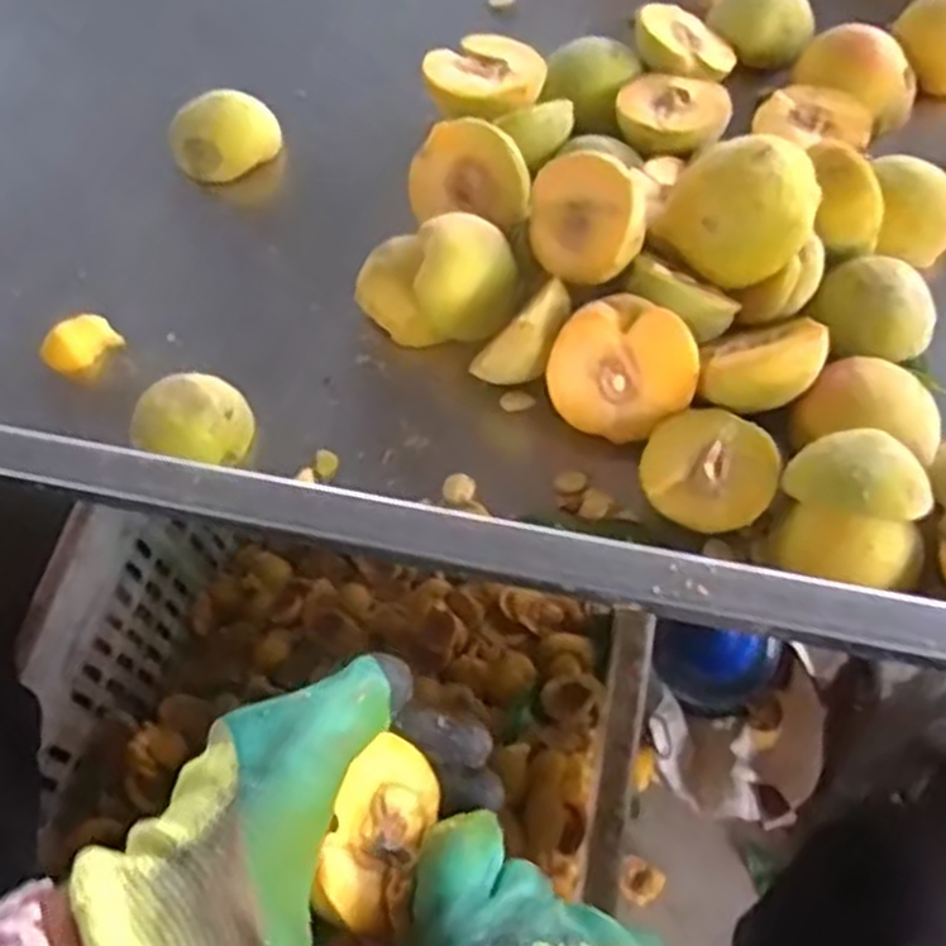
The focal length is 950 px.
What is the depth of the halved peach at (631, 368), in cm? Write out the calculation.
Opposite edges: (545, 369), (700, 369)
Physical size ≈ 7.2 cm
Size in pixels = 700 − 545 = 155 px
Distance from the camera = focal length × physical size ÷ size in pixels = 950 × 7.2 ÷ 155 = 44.1 cm
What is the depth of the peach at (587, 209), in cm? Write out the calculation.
Opposite edges: (587, 149), (587, 286)
Physical size ≈ 6.4 cm
Size in pixels = 286 − 149 = 137 px
Distance from the camera = focal length × physical size ÷ size in pixels = 950 × 6.4 ÷ 137 = 44.4 cm
